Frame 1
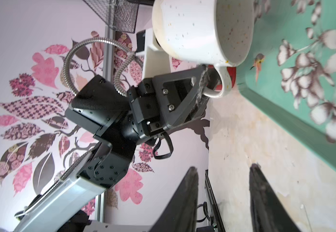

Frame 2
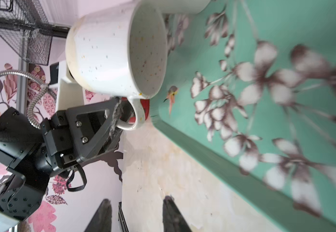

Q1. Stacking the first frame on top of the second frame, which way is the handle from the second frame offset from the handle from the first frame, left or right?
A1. Left

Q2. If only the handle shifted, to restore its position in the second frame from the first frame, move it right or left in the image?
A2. Left

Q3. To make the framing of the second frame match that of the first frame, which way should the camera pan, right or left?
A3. Left

